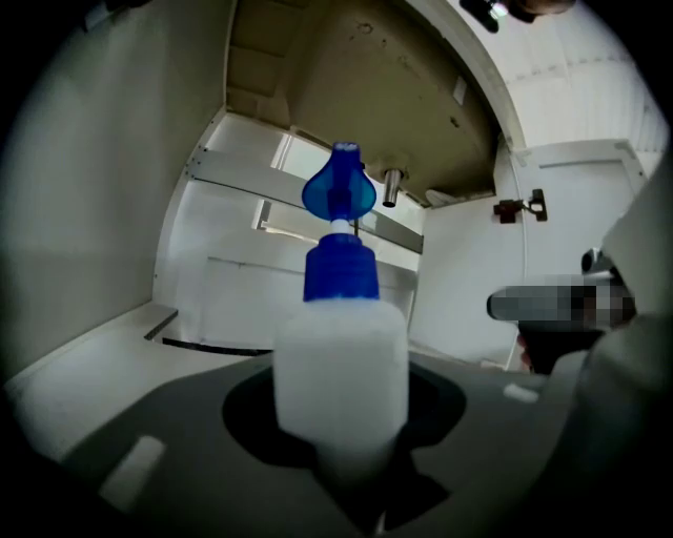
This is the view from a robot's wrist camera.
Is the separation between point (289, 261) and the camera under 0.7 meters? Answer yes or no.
yes

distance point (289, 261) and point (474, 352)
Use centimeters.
48.0

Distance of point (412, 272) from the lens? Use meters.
0.683

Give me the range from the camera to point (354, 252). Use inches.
3.6

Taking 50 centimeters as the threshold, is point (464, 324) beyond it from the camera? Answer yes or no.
no

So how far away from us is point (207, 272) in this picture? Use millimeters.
332

